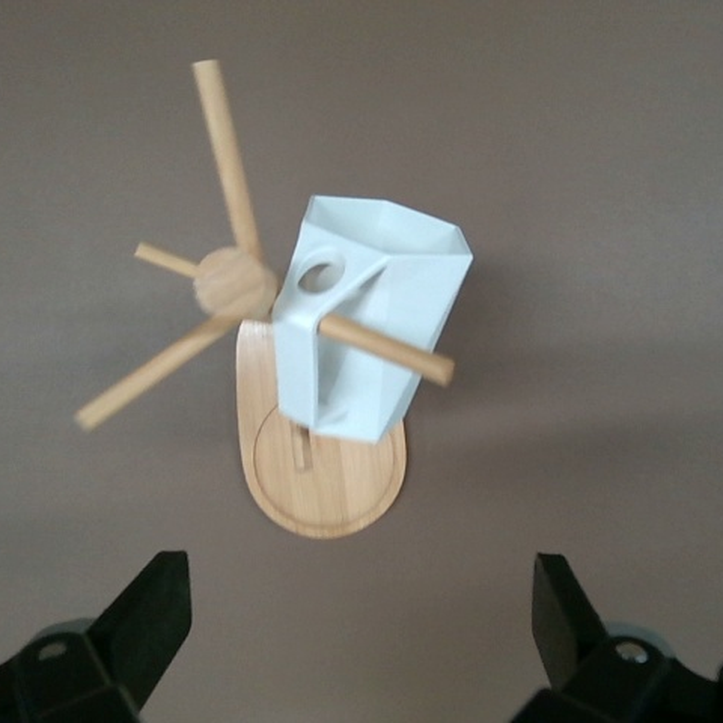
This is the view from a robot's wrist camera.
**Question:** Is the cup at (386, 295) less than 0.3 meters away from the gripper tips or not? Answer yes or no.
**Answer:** Yes

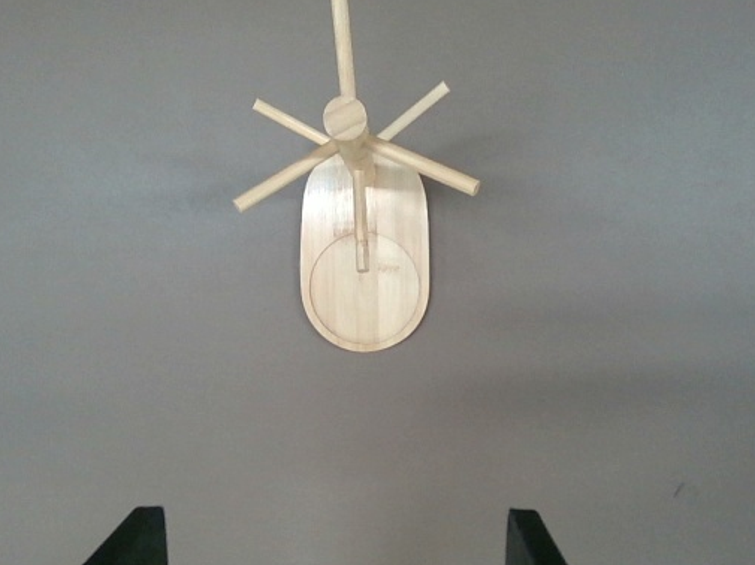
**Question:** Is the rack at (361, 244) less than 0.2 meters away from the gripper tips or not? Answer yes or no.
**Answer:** No

